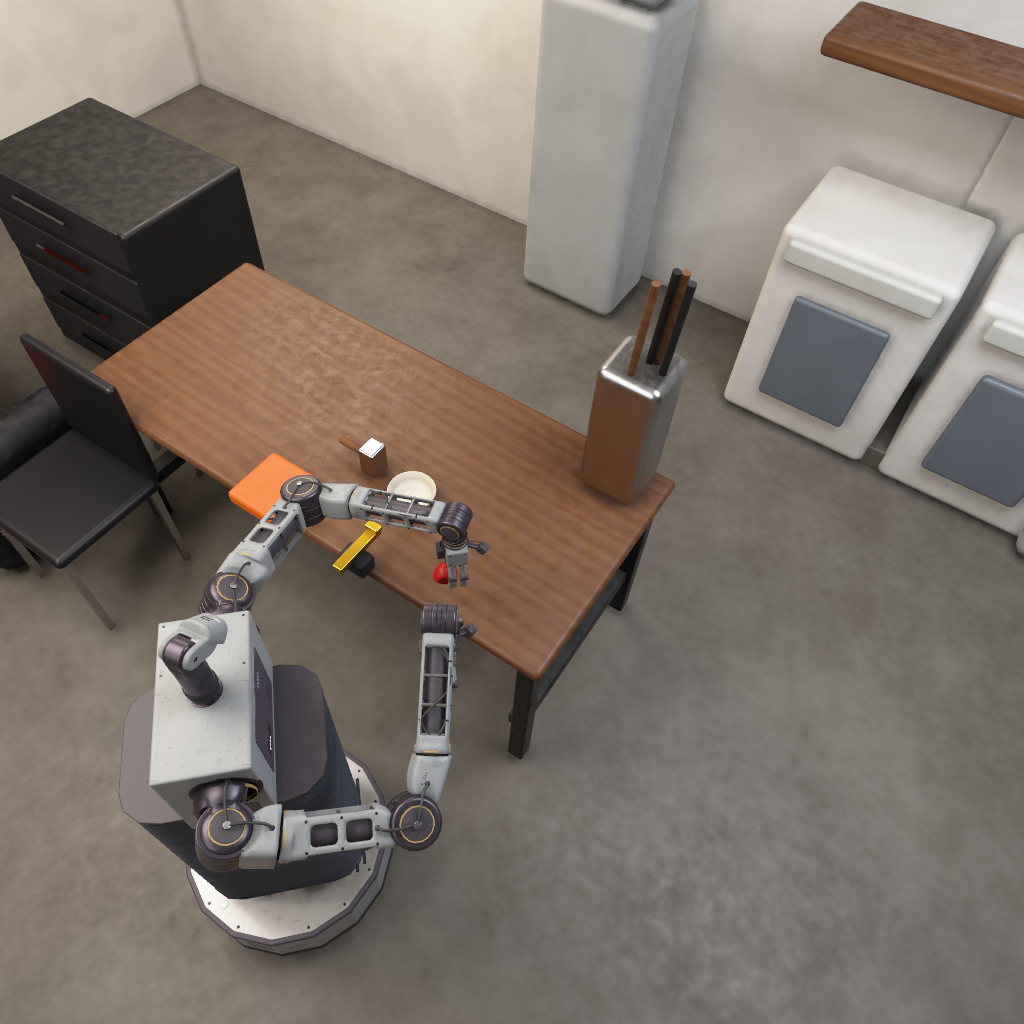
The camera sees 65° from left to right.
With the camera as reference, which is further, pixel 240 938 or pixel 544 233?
pixel 544 233

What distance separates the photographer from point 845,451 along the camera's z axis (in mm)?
3688

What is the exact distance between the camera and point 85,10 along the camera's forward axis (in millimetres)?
4597

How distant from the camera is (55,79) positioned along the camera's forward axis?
463.8 cm

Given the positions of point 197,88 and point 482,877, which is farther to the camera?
point 197,88

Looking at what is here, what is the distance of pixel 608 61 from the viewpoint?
3.253 m

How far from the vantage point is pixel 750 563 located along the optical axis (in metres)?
3.366

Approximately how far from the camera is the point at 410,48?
14.110 ft

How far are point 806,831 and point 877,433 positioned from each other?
1.767 meters

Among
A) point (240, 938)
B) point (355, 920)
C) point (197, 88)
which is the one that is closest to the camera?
point (240, 938)

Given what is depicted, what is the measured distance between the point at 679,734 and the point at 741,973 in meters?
0.761

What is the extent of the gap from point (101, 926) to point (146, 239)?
7.766 feet

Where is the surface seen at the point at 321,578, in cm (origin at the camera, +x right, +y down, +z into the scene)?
(-76.4, 26.7, 323.5)

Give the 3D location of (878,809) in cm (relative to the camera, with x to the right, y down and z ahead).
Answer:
(126.8, 102.9, 279.1)

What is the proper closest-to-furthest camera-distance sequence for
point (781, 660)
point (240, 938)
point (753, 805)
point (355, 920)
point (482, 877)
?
point (240, 938)
point (355, 920)
point (482, 877)
point (753, 805)
point (781, 660)

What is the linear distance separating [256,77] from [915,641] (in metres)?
4.964

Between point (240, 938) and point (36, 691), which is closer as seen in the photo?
point (240, 938)

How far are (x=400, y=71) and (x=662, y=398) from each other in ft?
10.763

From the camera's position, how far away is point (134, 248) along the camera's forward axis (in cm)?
300.8

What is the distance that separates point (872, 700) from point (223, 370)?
104.50 inches

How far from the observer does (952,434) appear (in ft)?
10.741

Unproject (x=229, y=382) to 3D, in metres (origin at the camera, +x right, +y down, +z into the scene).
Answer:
(-0.972, -0.446, 2.776)

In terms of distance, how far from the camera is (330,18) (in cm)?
446.6
